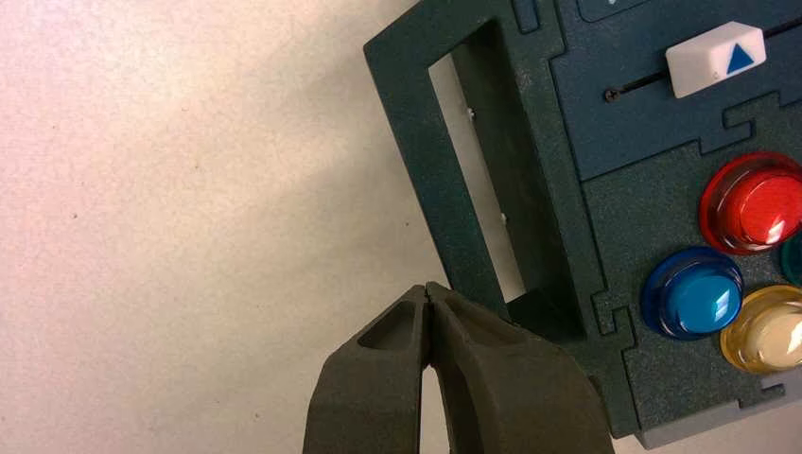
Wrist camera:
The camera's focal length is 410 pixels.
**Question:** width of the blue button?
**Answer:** Close to 3.0 centimeters.

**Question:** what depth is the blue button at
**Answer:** I'd say 12.7 centimeters.

